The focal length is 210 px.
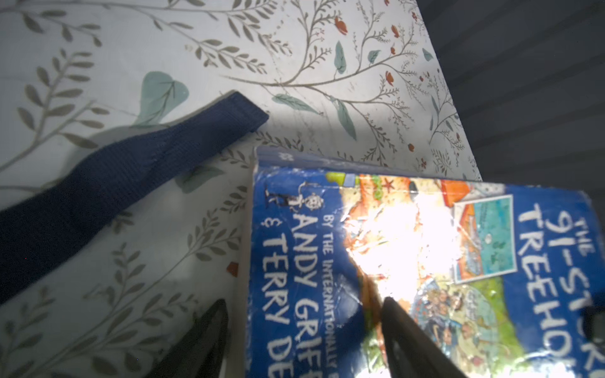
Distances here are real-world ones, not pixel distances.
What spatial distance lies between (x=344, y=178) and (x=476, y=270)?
0.081 m

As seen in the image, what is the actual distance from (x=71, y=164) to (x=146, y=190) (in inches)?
1.00

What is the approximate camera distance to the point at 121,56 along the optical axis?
0.317ft

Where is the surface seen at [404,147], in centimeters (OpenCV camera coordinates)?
(10.7, -4.1, 22.4)

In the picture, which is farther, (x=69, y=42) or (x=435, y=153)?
(x=435, y=153)

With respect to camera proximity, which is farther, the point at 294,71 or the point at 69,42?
the point at 294,71

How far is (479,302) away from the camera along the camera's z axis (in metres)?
0.103

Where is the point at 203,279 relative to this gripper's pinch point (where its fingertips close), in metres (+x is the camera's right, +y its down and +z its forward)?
(-0.046, -0.011, 0.006)

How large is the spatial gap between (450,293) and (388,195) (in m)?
0.053

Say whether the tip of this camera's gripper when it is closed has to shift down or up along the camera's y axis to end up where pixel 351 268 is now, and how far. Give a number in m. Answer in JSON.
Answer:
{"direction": "up", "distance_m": 0.021}

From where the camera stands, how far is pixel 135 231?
89mm

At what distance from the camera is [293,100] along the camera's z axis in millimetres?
150

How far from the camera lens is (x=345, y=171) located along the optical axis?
90 millimetres

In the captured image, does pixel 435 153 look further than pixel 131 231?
Yes

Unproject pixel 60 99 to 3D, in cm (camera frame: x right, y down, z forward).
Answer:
(-9.5, -3.3, 8.3)

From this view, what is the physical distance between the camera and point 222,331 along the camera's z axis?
0.092m

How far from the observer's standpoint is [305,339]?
7.8cm

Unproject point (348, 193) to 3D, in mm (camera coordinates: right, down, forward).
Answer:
(19, 2, 89)

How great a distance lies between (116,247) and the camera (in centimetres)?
8.5

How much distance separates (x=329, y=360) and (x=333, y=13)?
241mm

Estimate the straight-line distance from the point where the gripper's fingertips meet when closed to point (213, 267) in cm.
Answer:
4.6

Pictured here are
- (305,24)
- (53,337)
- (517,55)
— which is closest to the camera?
(53,337)

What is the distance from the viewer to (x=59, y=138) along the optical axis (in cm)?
8.1

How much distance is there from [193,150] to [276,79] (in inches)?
2.96

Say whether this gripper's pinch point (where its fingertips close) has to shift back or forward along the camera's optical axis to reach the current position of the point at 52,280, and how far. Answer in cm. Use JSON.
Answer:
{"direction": "back", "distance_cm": 2.0}

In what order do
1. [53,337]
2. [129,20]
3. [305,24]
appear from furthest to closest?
1. [305,24]
2. [129,20]
3. [53,337]

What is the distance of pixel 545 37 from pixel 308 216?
44.0cm
